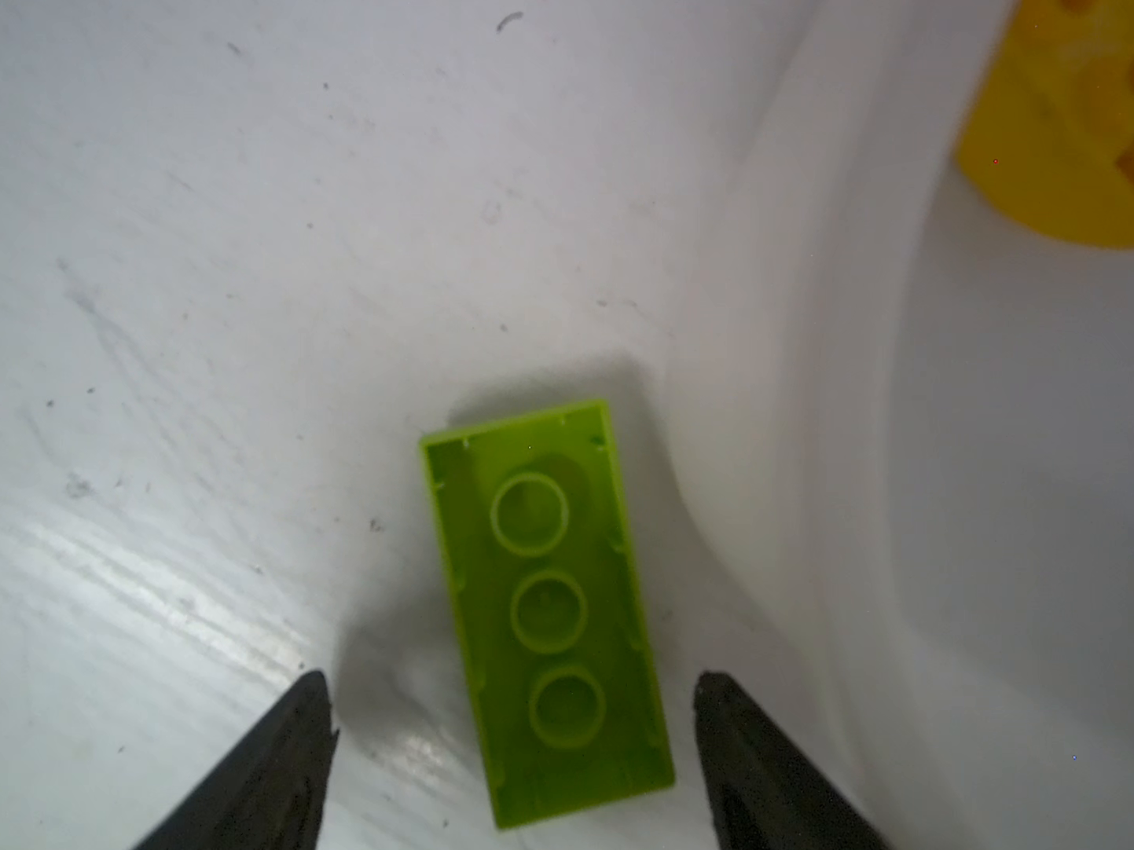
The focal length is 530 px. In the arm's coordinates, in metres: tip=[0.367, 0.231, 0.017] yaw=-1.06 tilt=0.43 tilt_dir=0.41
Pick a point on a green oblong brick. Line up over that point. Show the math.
Green oblong brick: at (548, 608)
Spot straight below the gripper: (501, 699)
Offset right in the image ≈ 0.007 m
Offset up in the image ≈ 0.017 m
Image right, in the arm's axes = (cos(yaw), sin(yaw)) = (cos(-1.06), sin(-1.06)) = (0.489, -0.872)
Image up, in the arm's axes = (-sin(yaw), cos(yaw)) = (0.872, 0.489)
Move = offset right × image right + offset up × image up = 0.007 × (0.489, -0.872) + 0.017 × (0.872, 0.489) = (0.018, 0.002) m
Target = tip + move = (0.367, 0.231) + (0.018, 0.002) = (0.385, 0.233) m
Distance to move = √(0.018² + 0.002²) = 0.018 m
Already lined up (within 0.02 m)? 0.018 < 0.02, so yes
